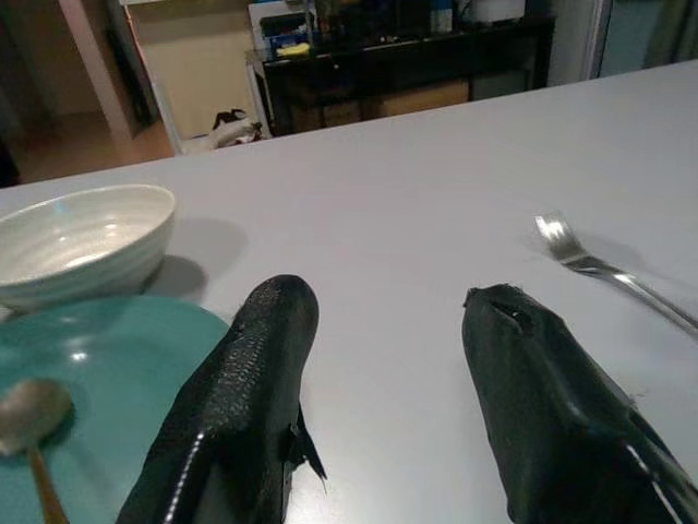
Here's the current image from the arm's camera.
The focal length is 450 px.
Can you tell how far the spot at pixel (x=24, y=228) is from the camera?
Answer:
~34.9 centimeters
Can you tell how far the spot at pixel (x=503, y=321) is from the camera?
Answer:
~8.2 centimeters
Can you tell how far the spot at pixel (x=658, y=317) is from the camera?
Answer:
~27.3 centimeters
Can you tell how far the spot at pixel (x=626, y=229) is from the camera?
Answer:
~36.0 centimeters
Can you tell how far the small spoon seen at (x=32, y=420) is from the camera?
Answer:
~22.1 centimeters
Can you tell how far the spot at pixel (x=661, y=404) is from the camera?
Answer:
~22.3 centimeters
